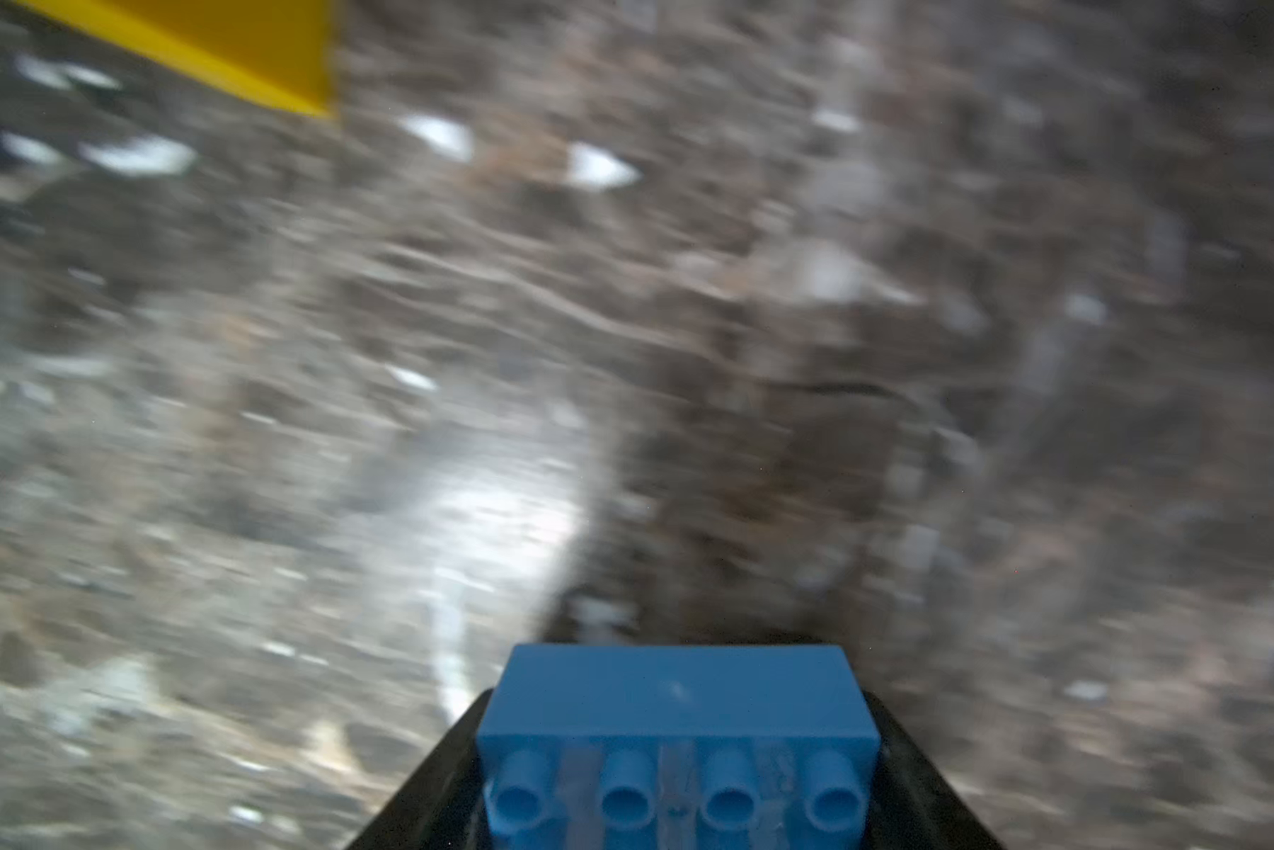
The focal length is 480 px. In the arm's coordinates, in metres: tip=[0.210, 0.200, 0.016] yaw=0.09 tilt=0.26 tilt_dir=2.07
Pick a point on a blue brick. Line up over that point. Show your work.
Blue brick: pixel (673, 688)
Going straight down, the gripper lands at: (675, 709)
Gap right in the image: about 0.000 m
Gap up in the image: about 0.013 m
Image right, in the arm's axes = (cos(yaw), sin(yaw)) = (cos(0.09), sin(0.09)) = (0.996, 0.090)
Image up, in the arm's axes = (-sin(yaw), cos(yaw)) = (-0.090, 0.996)
Move = gap right * image right + gap up * image up = 0.000 * (0.996, 0.090) + 0.013 * (-0.090, 0.996) = (-0.001, 0.013) m
Target = tip + move = (0.210, 0.200) + (-0.001, 0.013) = (0.209, 0.213) m
Distance to move = sqrt((-0.001)^2 + 0.013^2) = 0.013 m
Lined up already (within 0.02 m)? 0.013 < 0.02, so yes
